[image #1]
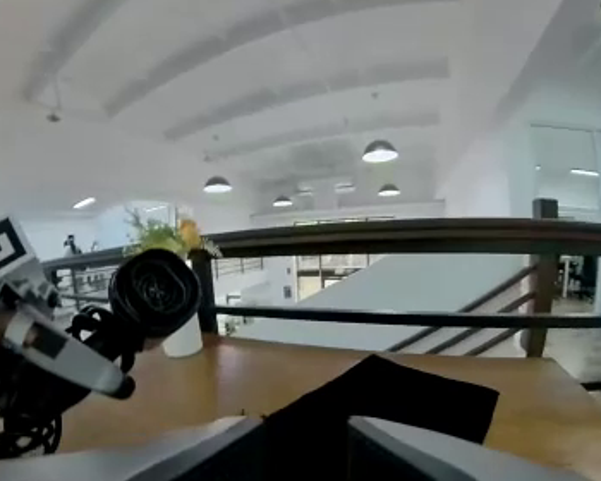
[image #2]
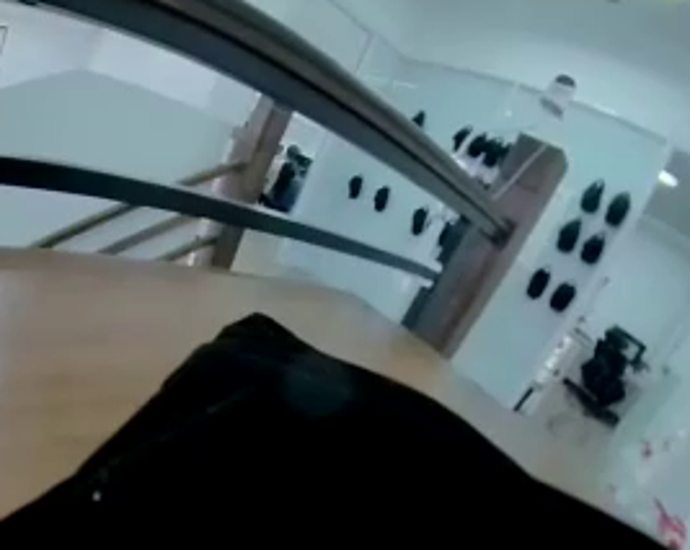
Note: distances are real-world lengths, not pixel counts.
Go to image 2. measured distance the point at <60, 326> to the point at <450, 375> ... 0.4 m.
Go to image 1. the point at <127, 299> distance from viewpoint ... 0.2 m.
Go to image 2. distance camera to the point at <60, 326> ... 0.2 m.
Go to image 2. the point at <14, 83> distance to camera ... 1.3 m.
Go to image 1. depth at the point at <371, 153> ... 3.7 m.
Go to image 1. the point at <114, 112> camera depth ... 3.4 m.
